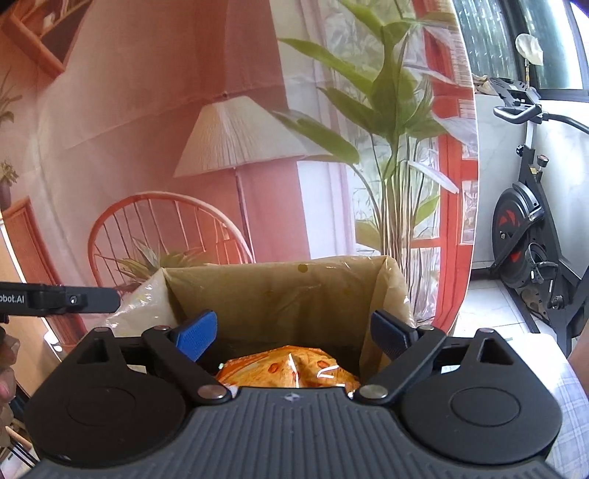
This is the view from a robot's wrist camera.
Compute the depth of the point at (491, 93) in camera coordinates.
98.2 cm
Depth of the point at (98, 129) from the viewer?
40.1 cm
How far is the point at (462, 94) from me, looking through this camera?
40.1 cm
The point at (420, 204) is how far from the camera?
48.1 cm
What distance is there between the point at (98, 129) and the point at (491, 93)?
163.6 cm
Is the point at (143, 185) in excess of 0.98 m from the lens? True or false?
false
